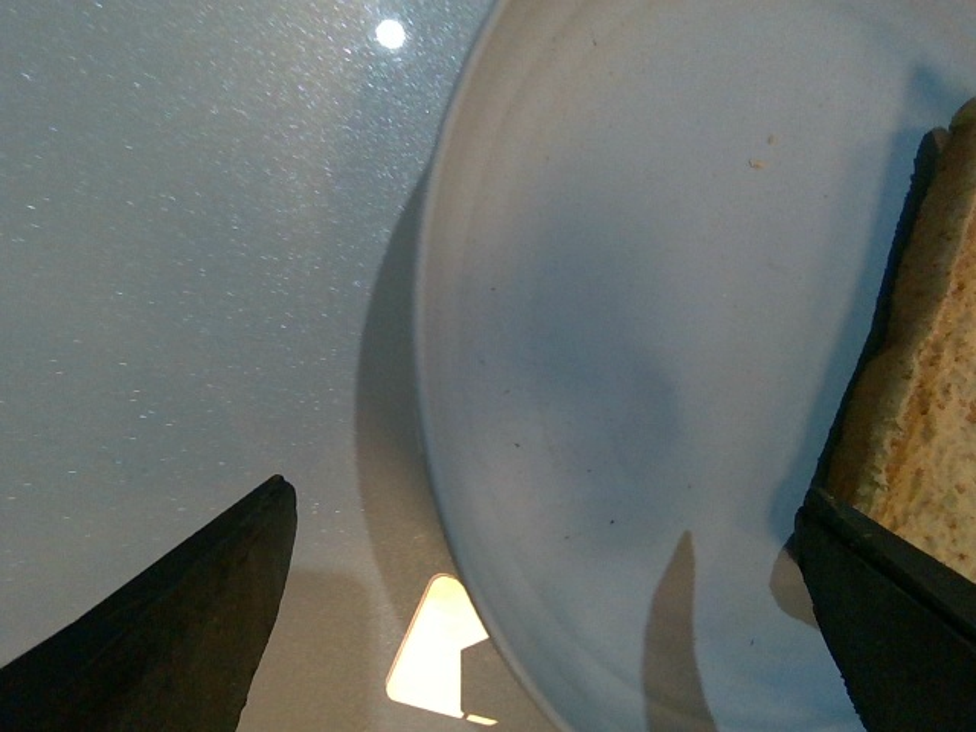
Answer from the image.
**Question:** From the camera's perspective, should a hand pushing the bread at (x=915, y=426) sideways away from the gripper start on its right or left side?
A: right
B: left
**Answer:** B

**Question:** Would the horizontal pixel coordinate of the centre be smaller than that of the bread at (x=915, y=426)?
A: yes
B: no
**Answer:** A

